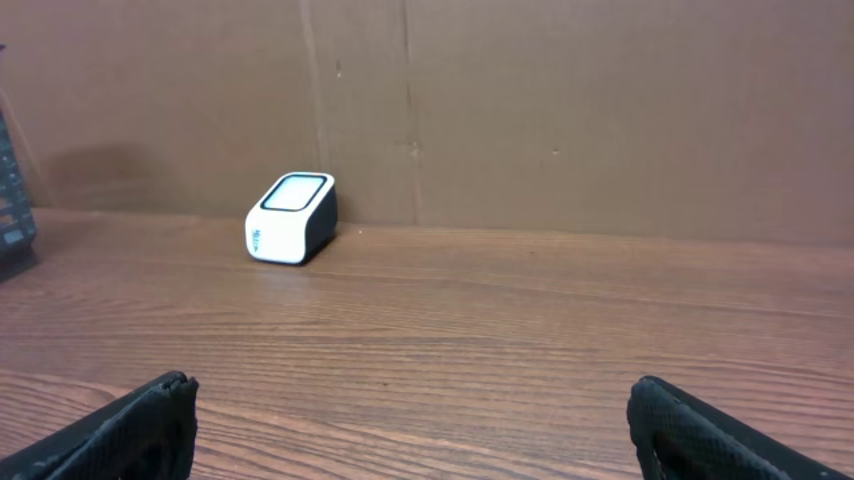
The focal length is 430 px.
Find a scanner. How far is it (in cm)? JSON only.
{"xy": [290, 219], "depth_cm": 54.3}
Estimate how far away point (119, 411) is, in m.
0.072
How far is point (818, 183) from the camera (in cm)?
51.5
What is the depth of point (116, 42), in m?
0.664
